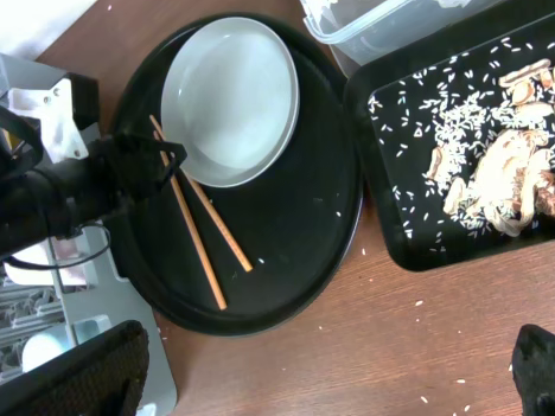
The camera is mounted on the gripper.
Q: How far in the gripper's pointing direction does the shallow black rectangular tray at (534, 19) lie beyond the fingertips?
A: 285 millimetres
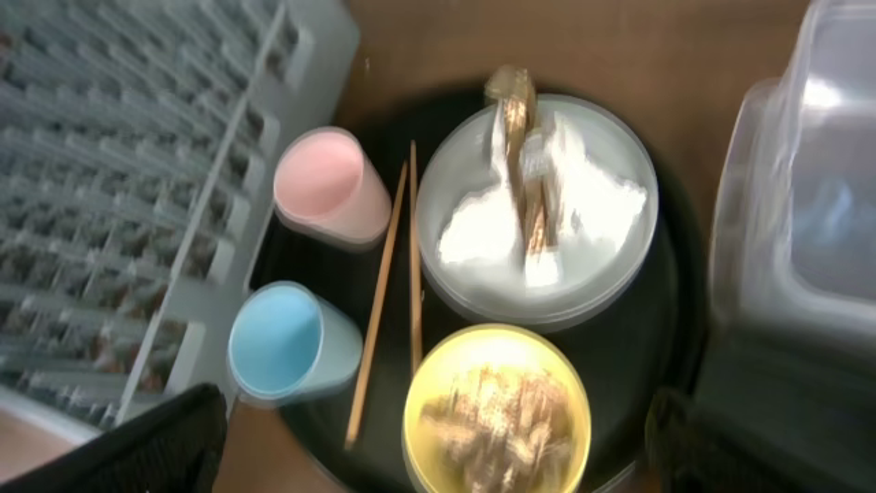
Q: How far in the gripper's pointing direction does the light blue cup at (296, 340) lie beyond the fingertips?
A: 218 millimetres
